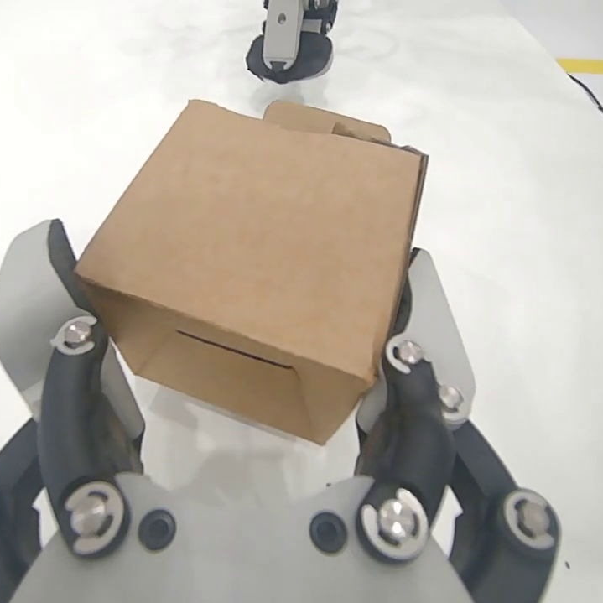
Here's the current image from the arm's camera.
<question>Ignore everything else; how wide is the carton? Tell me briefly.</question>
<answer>I'd say 3.1 in.</answer>
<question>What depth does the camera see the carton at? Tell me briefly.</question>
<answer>The carton sits about 4.0 in away.</answer>
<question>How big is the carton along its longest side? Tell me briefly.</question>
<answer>I make the carton about 4.3 in.</answer>
